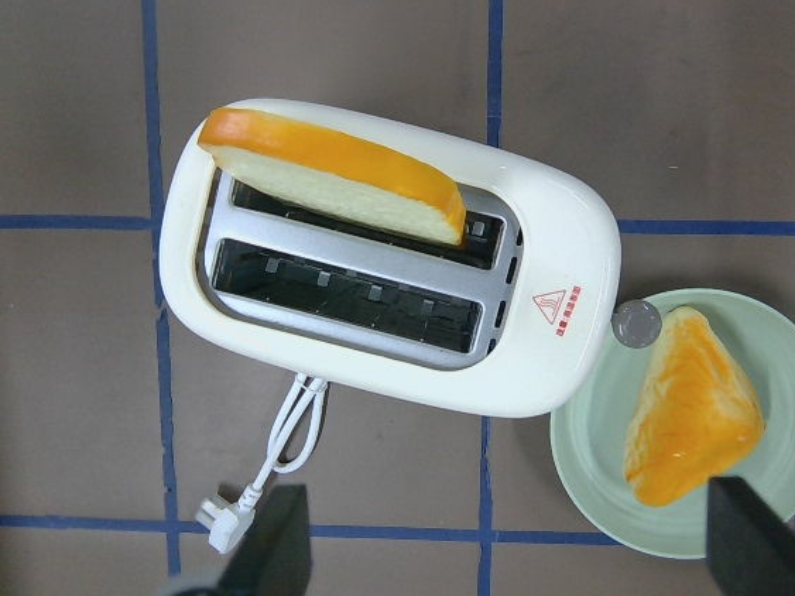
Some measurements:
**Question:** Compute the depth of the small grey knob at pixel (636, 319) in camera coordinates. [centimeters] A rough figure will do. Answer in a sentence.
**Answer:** That's 33 cm.

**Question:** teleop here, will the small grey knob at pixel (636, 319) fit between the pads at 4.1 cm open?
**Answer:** yes

